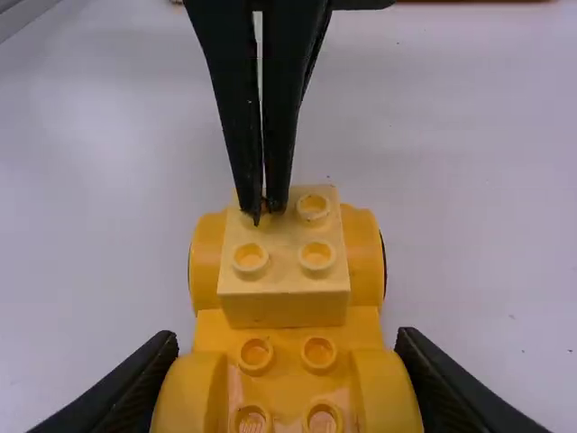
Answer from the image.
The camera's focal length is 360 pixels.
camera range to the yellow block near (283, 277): 8.4 cm
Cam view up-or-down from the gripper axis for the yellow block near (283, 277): up
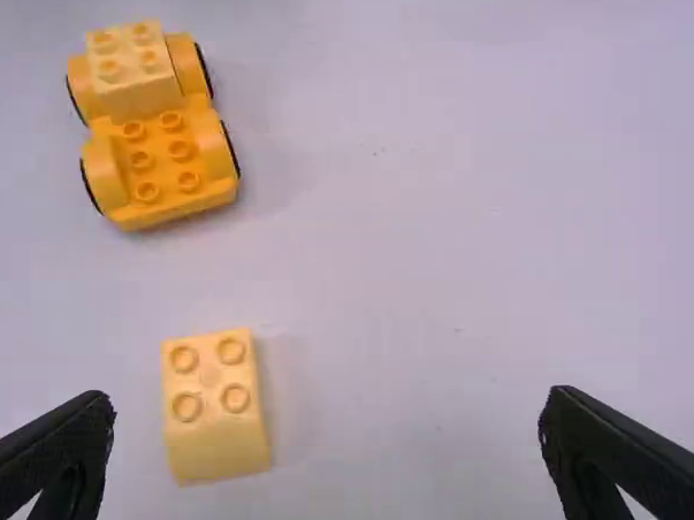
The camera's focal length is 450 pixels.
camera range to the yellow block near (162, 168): 18.7 cm
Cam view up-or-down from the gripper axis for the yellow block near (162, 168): up
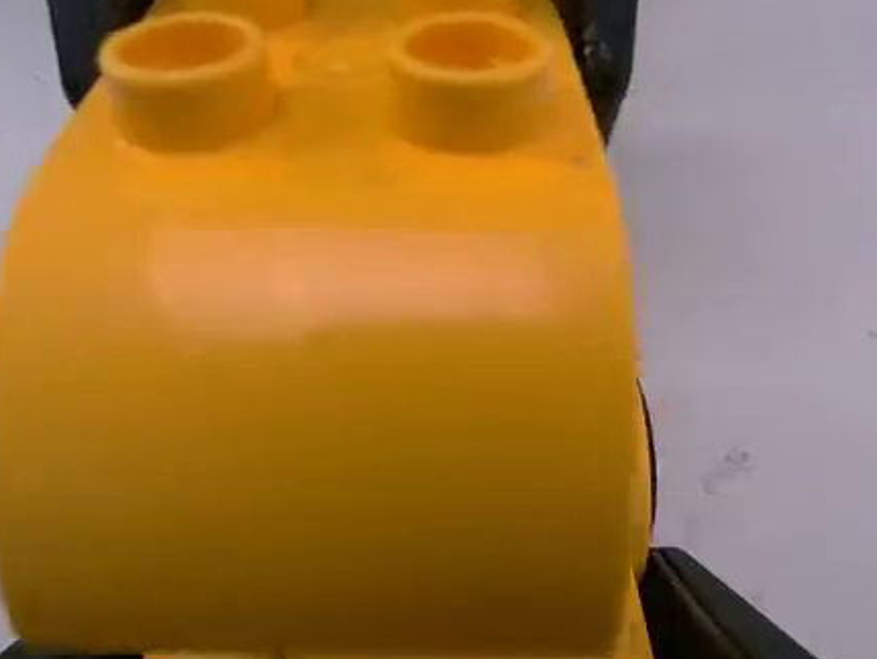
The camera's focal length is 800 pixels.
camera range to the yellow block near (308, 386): 4.0 cm
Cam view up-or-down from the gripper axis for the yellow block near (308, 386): up
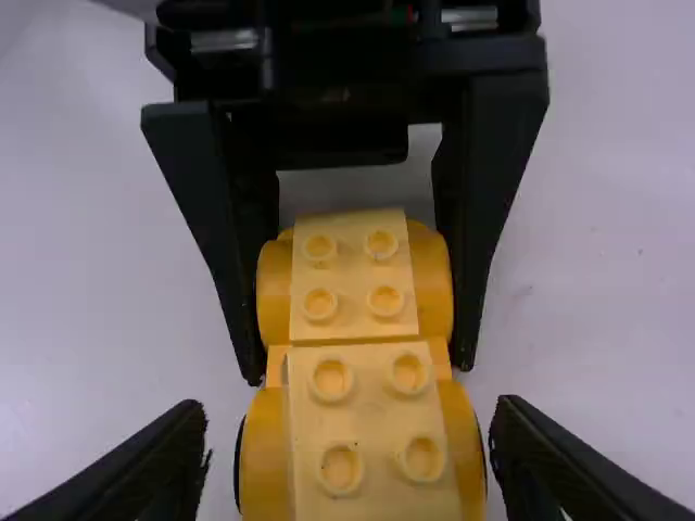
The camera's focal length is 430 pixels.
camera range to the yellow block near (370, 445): 8.9 cm
